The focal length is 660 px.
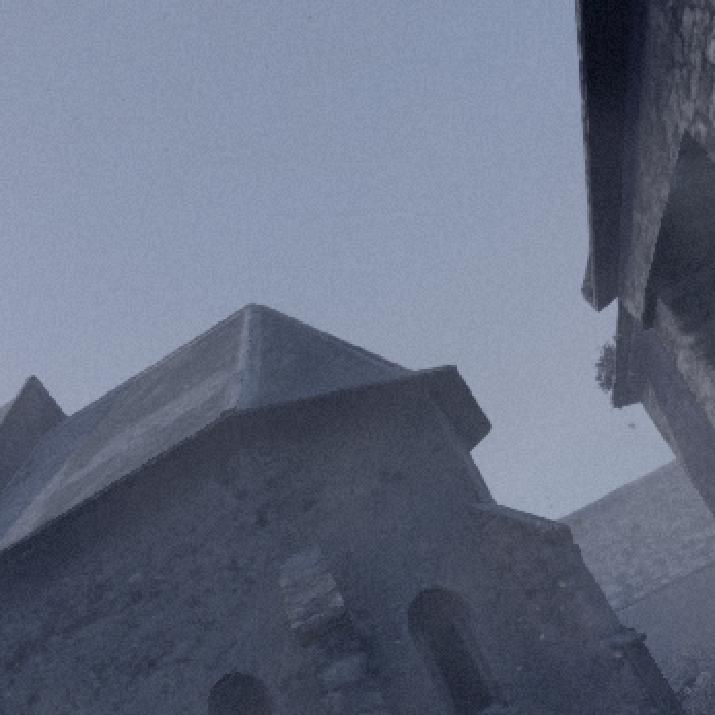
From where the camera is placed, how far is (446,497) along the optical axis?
400 inches

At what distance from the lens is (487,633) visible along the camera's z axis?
8.91 meters

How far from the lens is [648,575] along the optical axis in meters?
30.9

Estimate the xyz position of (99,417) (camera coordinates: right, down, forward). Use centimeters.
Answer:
(-540, 141, 1444)

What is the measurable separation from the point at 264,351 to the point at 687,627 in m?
27.3

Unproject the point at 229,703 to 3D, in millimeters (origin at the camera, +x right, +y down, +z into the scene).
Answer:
(-1775, 4824, 8602)

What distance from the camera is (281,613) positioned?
339 inches

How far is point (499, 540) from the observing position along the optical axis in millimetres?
9551

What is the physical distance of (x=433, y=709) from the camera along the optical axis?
805cm

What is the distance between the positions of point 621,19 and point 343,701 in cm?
720

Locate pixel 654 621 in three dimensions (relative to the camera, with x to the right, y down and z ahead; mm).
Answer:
(14548, 12943, 29452)

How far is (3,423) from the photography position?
15.2m

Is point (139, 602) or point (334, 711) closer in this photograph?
point (334, 711)

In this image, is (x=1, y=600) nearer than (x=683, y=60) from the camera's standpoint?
No

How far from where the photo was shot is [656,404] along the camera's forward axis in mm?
14134

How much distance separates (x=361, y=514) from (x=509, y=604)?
8.63ft

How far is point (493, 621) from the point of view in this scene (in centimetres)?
905

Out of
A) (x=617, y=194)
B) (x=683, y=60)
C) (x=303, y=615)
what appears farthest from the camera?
(x=617, y=194)

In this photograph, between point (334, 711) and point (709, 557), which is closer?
point (334, 711)

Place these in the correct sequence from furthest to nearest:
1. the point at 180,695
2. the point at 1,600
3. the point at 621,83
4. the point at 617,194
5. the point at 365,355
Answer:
the point at 365,355, the point at 1,600, the point at 180,695, the point at 617,194, the point at 621,83

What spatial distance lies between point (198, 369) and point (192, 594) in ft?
16.6

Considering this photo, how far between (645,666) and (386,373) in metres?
6.20

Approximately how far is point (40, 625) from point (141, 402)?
479cm
